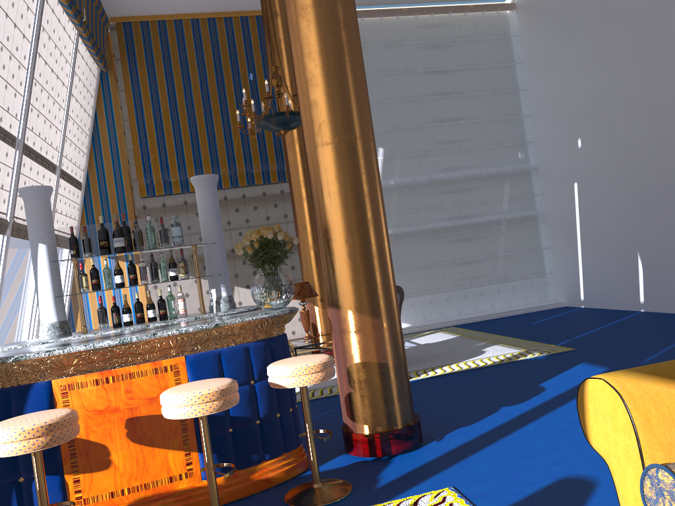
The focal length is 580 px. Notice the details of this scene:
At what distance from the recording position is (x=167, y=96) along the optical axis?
9651 millimetres

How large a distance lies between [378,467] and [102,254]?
2.54 m

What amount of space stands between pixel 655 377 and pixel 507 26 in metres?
10.5

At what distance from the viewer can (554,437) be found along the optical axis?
12.4 ft

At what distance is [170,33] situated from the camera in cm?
970

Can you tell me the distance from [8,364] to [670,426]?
3.03 metres

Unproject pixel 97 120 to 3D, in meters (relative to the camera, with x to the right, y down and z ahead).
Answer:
(-4.11, -2.25, 9.53)

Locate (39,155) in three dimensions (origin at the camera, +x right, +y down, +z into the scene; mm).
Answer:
(-3838, -1277, 7217)

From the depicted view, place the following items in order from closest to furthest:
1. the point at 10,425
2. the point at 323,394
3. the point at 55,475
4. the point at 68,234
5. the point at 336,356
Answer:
the point at 10,425 → the point at 55,475 → the point at 336,356 → the point at 68,234 → the point at 323,394

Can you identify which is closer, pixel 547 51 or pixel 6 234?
pixel 6 234

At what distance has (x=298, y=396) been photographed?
6.13 metres

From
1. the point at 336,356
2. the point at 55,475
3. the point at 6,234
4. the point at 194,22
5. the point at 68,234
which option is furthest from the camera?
the point at 194,22

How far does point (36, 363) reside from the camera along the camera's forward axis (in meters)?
3.08

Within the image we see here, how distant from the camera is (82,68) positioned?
8.63 m

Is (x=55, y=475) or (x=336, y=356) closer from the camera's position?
(x=55, y=475)

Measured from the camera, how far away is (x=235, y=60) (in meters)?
9.91

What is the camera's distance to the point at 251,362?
3.61m

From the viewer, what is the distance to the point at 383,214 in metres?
4.02

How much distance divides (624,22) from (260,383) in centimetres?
765

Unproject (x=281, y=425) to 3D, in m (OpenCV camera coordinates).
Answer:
(-0.44, 1.06, 3.71)

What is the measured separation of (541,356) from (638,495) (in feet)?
16.2

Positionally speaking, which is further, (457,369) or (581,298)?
(581,298)

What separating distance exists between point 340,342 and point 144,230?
1.90m
